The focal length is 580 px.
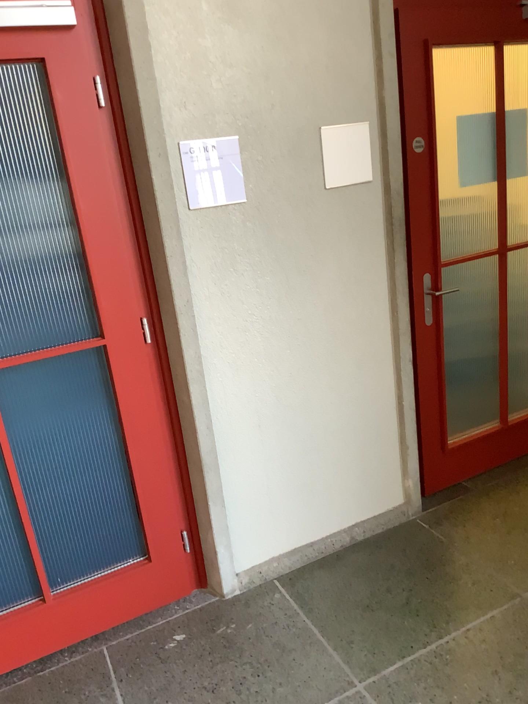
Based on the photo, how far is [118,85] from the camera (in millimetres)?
1816

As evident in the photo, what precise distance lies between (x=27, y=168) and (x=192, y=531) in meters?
1.46

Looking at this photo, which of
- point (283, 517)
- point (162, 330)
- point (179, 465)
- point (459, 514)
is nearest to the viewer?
point (162, 330)

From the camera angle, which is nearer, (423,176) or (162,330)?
(162,330)

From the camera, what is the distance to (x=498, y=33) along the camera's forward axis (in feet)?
7.97

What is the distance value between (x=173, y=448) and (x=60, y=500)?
0.44 meters

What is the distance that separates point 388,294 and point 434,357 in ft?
1.52

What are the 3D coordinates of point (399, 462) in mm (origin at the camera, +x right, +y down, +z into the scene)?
(612, 530, 2631)

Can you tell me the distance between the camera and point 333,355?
2.35 metres

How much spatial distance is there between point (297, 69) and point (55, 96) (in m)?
0.82

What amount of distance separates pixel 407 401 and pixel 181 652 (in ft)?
4.39

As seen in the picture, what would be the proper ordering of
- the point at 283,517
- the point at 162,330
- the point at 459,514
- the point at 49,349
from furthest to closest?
the point at 459,514 > the point at 283,517 > the point at 162,330 > the point at 49,349

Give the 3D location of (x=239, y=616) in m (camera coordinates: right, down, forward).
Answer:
(-0.09, 1.02, 2.20)

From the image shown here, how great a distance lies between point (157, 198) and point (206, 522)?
1.22 meters

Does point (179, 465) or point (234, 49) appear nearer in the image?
point (234, 49)

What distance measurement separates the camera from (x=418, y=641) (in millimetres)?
1980

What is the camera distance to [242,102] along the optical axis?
198 centimetres

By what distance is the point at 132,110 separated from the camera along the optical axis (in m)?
1.82

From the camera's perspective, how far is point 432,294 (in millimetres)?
2582

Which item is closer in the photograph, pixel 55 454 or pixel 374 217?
pixel 55 454

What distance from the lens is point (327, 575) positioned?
2355mm

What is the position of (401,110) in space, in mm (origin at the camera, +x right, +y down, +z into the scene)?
(551, -930, 2320)

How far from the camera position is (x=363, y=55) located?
2.14 meters
